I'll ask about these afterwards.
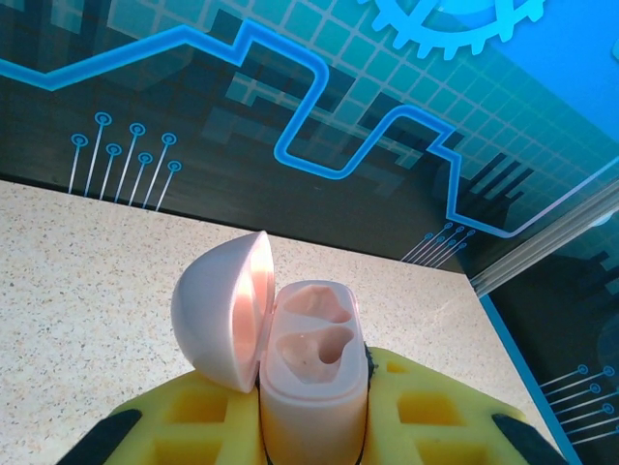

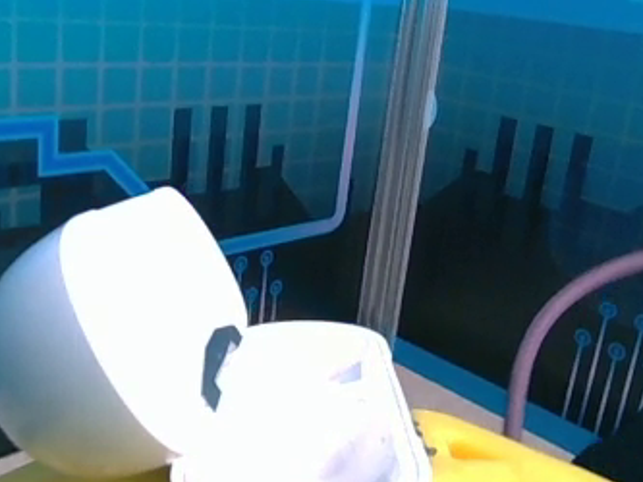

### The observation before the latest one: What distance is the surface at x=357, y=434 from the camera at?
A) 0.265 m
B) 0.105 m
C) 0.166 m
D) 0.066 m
D

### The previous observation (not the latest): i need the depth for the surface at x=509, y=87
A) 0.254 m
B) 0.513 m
B

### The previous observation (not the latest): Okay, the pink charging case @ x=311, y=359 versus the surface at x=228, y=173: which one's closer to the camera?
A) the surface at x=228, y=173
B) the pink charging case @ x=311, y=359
B

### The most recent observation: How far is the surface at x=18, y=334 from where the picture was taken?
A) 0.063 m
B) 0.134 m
A

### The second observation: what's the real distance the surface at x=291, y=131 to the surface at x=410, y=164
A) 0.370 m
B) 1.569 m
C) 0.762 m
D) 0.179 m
D

